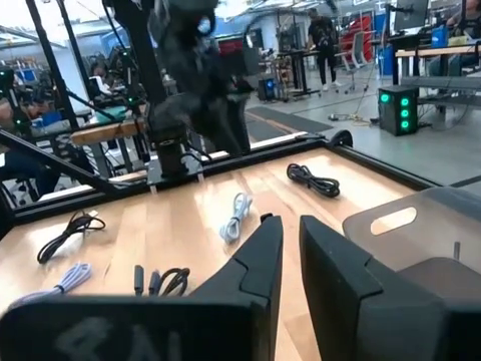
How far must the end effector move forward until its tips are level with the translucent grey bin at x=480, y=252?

Depth-wise, along the approach, the translucent grey bin lies in front of the fingers by 0.180 meters.

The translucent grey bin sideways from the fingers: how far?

I need to move sideways to line up with the translucent grey bin, and the move is 0.215 meters to the right.

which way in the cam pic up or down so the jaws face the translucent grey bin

Judging by the wrist camera, the tool tip reaches alignment with the translucent grey bin by moving down.

